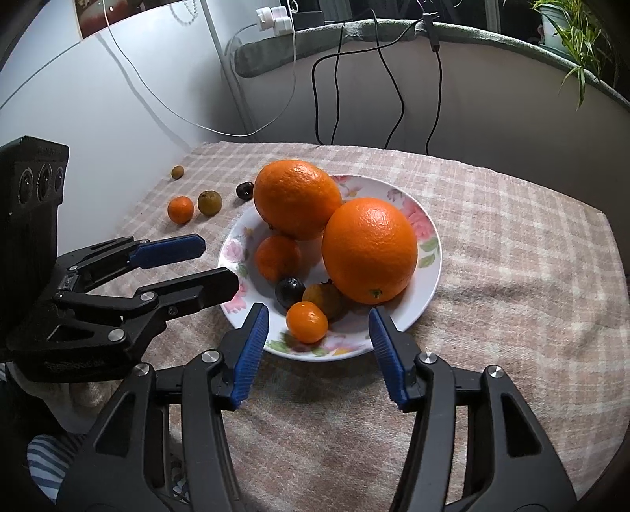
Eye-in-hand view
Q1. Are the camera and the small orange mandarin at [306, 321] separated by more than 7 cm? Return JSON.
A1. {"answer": true}

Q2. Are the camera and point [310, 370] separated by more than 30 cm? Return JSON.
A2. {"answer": false}

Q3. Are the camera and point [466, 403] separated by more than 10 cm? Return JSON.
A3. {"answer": false}

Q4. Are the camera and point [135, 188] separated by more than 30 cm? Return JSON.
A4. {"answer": true}

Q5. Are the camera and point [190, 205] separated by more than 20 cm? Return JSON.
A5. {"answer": true}

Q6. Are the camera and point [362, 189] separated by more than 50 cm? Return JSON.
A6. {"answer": false}

